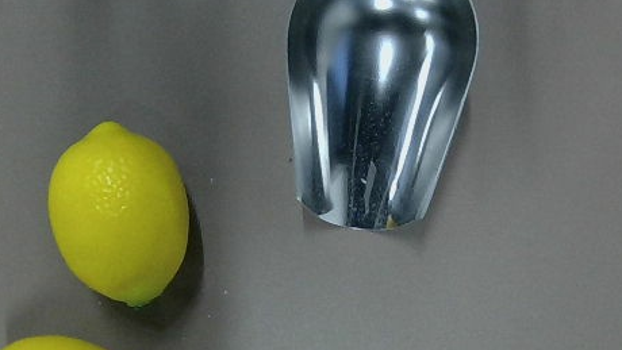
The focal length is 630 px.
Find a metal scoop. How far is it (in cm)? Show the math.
Pixel: (379, 88)
Edge pixels: (288, 58), (475, 58)
Apparent size = 475 - 288 = 187 px
Actual size: about 9.6 cm
Distance from the camera = focal length * actual size / apparent size = 630 * 9.6 / 187 = 32.3 cm
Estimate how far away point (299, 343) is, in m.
0.362
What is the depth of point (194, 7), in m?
0.354
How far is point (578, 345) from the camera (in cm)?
36.7
